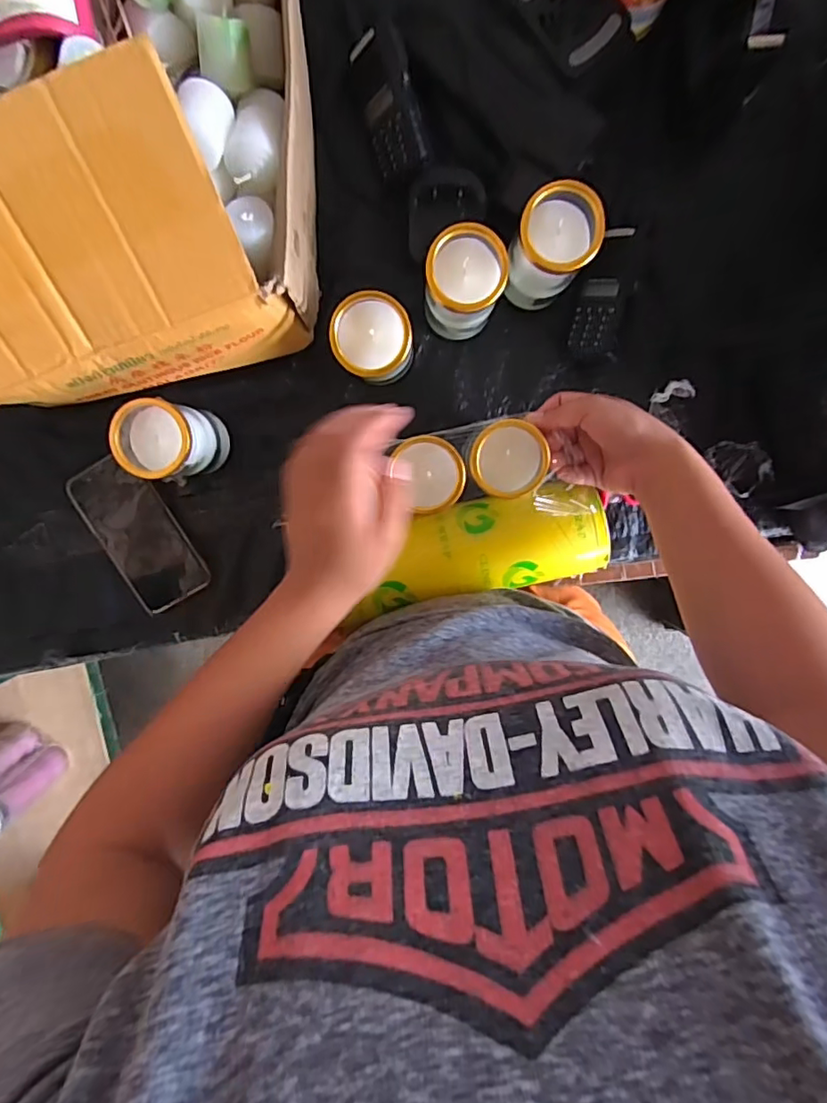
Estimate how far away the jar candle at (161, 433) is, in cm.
50.7
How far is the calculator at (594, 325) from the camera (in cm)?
51.4
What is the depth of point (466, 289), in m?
0.453
